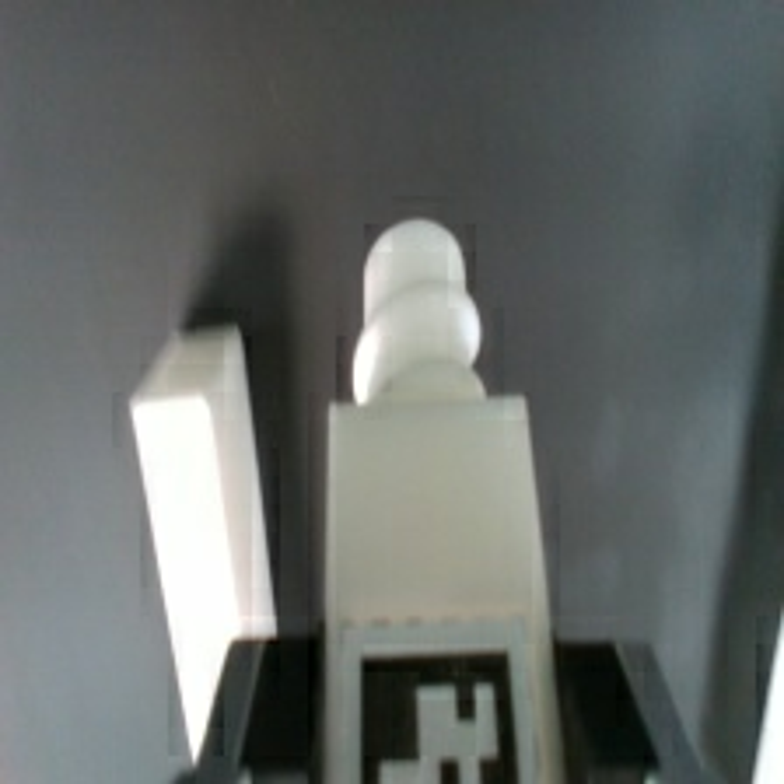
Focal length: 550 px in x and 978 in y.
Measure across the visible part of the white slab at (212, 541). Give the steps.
True size ≈ 3.4 cm
Edges: (155, 549), (262, 535)
Size in pixels = √((262 − 155)² + (549 − 535)²) = 108 px
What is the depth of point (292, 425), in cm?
17.9
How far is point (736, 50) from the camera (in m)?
0.150
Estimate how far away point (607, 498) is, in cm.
18.1
